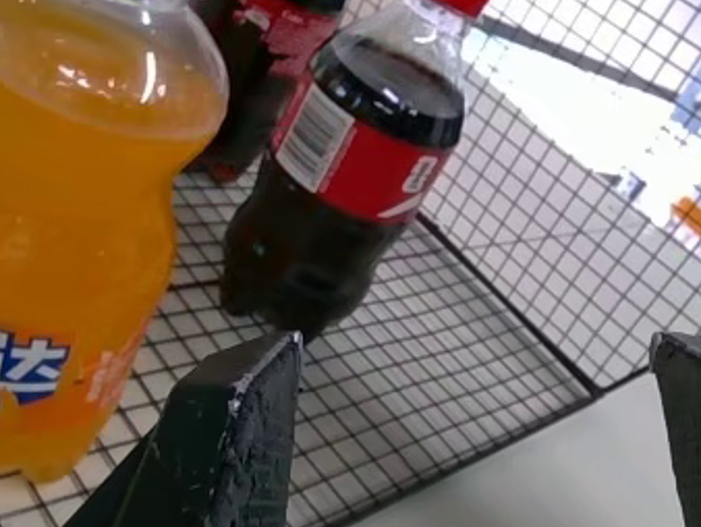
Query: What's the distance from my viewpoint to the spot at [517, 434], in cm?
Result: It's 33.7 cm away.
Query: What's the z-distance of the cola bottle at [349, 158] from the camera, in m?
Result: I'd estimate 0.275 m.
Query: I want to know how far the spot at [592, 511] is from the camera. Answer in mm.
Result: About 324 mm from the camera.
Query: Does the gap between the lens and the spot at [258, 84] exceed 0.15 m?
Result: yes
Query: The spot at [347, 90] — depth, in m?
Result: Roughly 0.271 m from the viewpoint.
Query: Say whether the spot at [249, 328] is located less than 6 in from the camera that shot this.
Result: no
